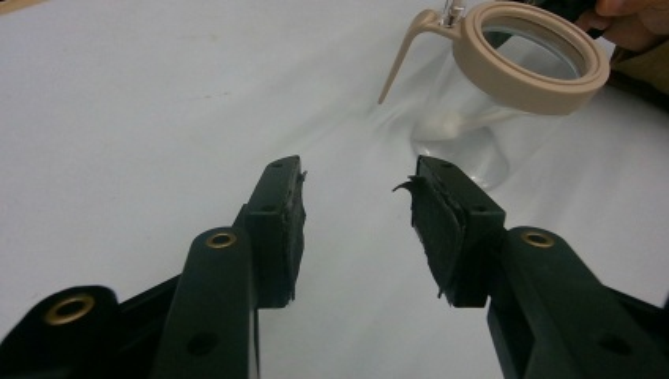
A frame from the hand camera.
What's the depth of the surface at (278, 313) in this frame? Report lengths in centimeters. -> 18 cm
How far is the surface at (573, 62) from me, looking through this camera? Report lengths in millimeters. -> 197 mm
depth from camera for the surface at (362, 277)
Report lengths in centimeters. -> 19 cm
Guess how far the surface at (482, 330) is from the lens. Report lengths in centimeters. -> 19 cm
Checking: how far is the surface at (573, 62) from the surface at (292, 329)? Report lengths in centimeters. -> 22 cm
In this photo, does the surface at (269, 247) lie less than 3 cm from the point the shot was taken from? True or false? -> False
